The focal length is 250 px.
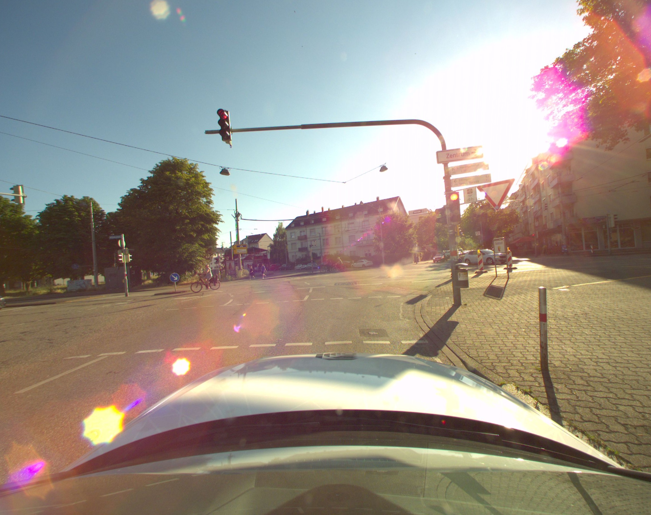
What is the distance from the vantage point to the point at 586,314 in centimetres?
472

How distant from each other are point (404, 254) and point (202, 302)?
122ft

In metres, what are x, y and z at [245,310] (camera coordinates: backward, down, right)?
(-8.23, 1.72, -2.60)

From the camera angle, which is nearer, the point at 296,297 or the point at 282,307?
the point at 282,307

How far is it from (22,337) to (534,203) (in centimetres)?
6528

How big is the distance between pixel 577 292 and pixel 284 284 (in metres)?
13.4

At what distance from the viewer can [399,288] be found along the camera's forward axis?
1105cm

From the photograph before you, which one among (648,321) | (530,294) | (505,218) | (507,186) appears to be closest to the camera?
(648,321)

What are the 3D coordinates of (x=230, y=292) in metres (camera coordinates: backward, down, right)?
(-14.47, 1.96, -5.41)

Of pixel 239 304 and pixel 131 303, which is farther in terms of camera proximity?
pixel 131 303

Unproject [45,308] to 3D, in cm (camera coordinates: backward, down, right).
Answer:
(-1473, 286, -1595)

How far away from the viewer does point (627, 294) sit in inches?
233

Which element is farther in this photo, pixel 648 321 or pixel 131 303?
pixel 131 303

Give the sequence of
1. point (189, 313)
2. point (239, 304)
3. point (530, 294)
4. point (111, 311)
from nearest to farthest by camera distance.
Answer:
1. point (530, 294)
2. point (189, 313)
3. point (239, 304)
4. point (111, 311)

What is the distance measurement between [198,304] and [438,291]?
9646 mm

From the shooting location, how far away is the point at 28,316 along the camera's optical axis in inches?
461

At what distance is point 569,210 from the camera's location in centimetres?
3342

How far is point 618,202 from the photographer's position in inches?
1134

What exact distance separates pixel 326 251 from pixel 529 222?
49.9 m

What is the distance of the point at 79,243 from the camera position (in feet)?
119

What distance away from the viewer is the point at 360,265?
45.2m

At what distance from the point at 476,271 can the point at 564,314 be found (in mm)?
11633

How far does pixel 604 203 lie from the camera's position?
96.6 feet
